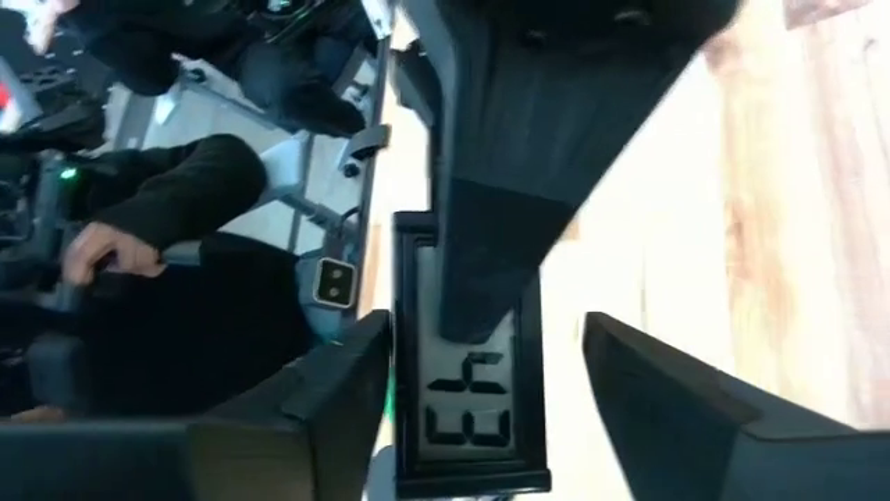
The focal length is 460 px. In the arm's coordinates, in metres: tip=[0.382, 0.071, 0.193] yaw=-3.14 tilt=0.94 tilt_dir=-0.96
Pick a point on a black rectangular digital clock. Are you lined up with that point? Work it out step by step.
Black rectangular digital clock: pixel (466, 404)
Where the gripper would land if lowered straight down: (488, 329)
Offset right in the image: about -0.002 m
Offset up in the image: about -0.018 m
Image right, in the arm's axes = (cos(yaw), sin(yaw)) = (cos(-3.14), sin(-3.14)) = (-1.000, -0.002)
Image up, in the arm's axes = (-sin(yaw), cos(yaw)) = (0.002, -1.000)
Move = offset right * image right + offset up * image up = -0.002 * (-1.000, -0.002) + (-0.018) * (0.002, -1.000) = (0.002, 0.018) m
Goal = tip + move = (0.382, 0.071) + (0.002, 0.018) = (0.384, 0.089) m
Length of the move = sqrt(0.002^2 + 0.018^2) = 0.018 m
Lined up (within 0.02 m)? 0.018 < 0.02, so yes
